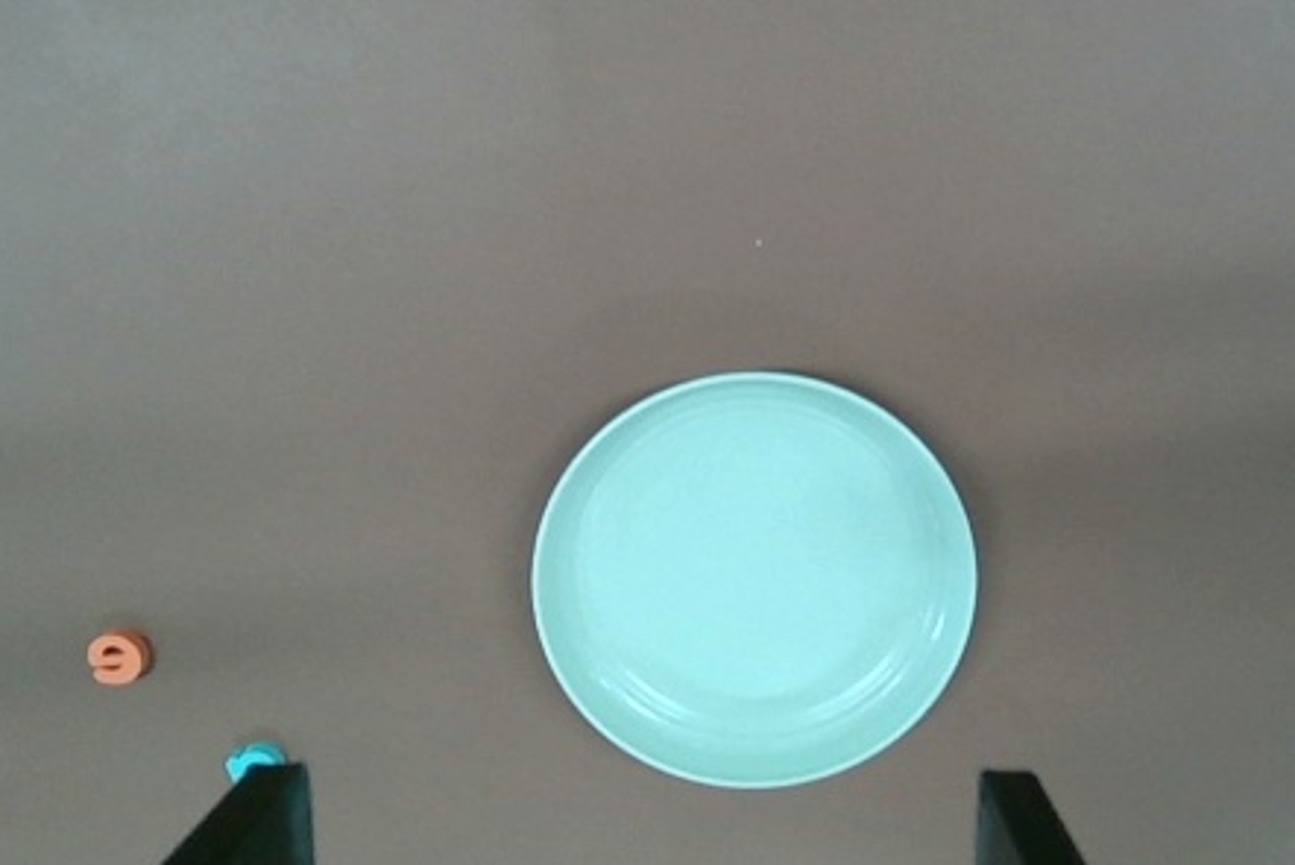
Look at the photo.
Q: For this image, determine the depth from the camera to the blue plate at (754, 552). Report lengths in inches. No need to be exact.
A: 21
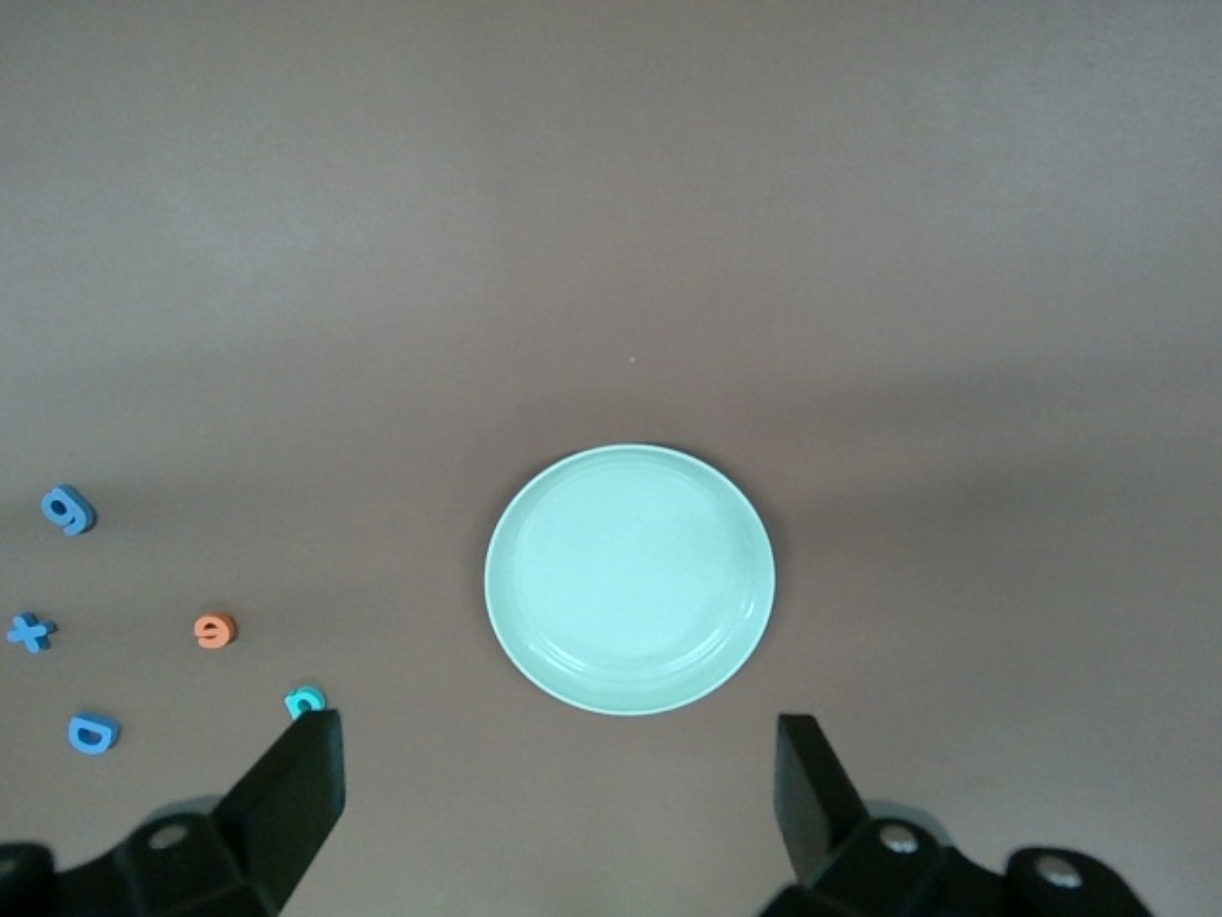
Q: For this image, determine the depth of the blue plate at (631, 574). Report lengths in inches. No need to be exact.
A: 21
